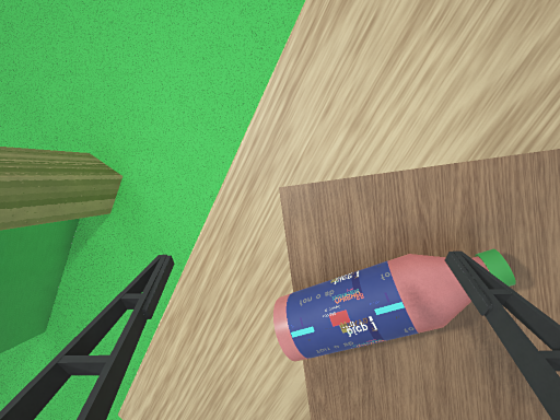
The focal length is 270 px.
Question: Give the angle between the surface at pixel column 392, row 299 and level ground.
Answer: 22°

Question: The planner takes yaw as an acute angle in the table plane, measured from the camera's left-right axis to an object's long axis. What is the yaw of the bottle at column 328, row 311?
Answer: 26°

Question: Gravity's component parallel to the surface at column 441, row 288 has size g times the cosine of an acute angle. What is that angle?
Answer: 59°

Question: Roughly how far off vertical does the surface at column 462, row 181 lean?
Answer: 90°

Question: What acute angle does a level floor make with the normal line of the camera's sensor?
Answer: 70°

